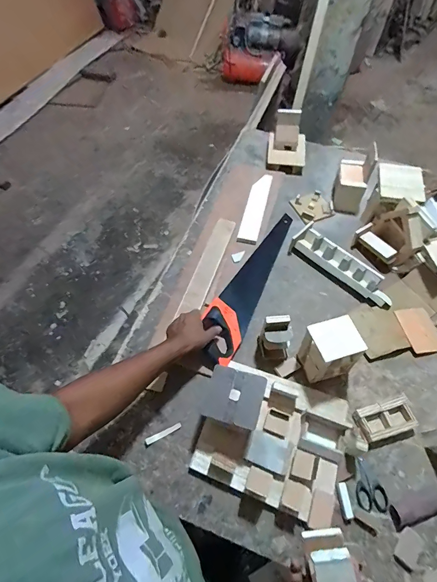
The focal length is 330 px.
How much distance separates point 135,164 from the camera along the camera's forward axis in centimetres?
244.0

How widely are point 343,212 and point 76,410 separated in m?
0.90

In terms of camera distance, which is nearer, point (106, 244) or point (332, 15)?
point (332, 15)

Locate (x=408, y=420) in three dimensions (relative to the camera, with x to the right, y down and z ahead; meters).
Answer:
(0.399, 0.273, 0.684)

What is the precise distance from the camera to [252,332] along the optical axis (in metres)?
0.81

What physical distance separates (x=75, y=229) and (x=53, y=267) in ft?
1.00

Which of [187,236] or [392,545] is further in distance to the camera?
[187,236]

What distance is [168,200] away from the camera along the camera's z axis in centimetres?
223.8

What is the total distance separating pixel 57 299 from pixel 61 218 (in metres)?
0.63

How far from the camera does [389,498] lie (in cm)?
62.6

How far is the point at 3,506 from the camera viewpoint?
0.782 ft

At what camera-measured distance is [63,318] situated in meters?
1.77

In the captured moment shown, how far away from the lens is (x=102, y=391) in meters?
0.52

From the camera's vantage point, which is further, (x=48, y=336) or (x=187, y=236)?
(x=48, y=336)

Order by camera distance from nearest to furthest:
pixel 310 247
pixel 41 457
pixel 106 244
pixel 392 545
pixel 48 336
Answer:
pixel 41 457, pixel 392 545, pixel 310 247, pixel 48 336, pixel 106 244

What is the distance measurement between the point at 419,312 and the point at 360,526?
1.712ft

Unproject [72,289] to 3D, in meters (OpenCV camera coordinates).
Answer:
(-0.833, -0.007, 1.862)

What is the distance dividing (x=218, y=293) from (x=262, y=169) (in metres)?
0.53

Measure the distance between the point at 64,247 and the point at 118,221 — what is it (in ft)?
1.23

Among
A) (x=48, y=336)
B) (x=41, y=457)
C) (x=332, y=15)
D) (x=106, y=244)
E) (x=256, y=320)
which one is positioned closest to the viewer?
(x=41, y=457)

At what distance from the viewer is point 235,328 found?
2.577ft

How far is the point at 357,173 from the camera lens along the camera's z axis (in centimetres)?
98.1

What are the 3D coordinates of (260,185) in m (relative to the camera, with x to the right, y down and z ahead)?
(0.137, -0.342, 1.057)
